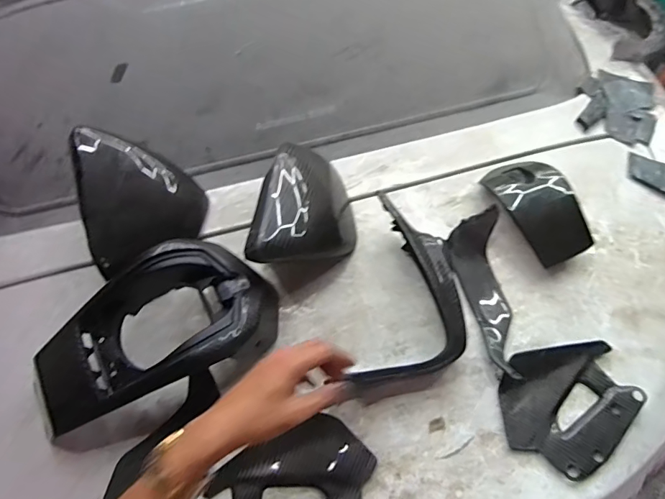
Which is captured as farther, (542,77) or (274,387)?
(542,77)

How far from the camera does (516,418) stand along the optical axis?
0.55 meters

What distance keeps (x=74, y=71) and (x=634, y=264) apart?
92.8 centimetres

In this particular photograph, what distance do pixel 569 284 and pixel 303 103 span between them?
19.74 inches

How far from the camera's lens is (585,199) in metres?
0.73

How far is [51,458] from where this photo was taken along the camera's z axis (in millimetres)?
597

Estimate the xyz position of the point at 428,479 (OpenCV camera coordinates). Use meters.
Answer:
(0.115, 0.274, 0.529)

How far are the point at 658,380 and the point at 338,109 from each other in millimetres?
622

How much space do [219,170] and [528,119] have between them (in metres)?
0.55

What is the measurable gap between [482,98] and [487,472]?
600 millimetres

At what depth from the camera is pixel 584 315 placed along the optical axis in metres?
0.64

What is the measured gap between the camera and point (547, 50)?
82.2 cm

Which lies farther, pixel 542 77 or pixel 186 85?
pixel 542 77

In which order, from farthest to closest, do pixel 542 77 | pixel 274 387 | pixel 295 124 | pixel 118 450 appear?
pixel 542 77 → pixel 295 124 → pixel 118 450 → pixel 274 387

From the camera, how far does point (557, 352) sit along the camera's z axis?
592 millimetres

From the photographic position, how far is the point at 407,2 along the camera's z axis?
0.73 metres

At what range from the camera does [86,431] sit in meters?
0.58

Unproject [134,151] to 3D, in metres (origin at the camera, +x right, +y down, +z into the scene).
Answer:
(-0.323, -0.161, 0.758)

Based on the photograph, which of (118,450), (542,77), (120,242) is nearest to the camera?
(118,450)

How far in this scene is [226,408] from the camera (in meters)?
0.39

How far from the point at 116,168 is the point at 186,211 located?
0.357 feet

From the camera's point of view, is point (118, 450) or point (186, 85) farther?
point (186, 85)

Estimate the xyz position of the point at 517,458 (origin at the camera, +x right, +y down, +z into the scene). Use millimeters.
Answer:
(227, 255, 536)
